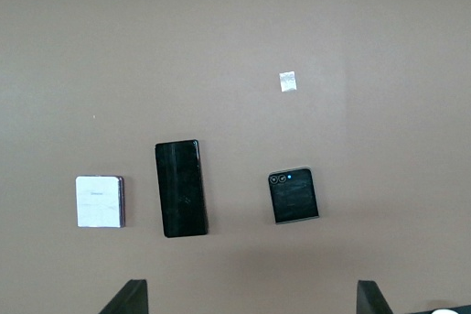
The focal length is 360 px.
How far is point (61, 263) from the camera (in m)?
0.61
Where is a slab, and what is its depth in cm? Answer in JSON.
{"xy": [182, 189], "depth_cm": 58.3}
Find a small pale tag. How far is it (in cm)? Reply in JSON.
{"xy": [287, 81], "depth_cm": 56.6}
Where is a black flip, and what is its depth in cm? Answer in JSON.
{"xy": [294, 195], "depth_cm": 57.8}
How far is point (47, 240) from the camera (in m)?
0.61
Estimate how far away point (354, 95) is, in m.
0.56
